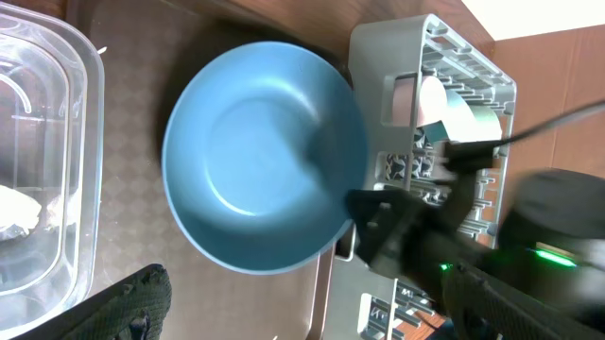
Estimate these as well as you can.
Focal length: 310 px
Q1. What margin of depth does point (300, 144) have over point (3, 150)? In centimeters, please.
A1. Around 14.8cm, I think.

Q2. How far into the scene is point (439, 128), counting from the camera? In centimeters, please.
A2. It's 43.2cm away.

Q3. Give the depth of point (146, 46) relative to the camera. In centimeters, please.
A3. The camera is 24.0cm from point (146, 46).

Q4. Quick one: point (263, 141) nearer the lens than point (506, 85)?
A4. Yes.

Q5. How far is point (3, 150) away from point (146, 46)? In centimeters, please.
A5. Looks like 11.7cm.

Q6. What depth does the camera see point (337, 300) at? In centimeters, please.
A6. Point (337, 300) sits about 43.1cm away.

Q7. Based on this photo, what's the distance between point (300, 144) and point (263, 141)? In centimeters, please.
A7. The distance is about 4.7cm.

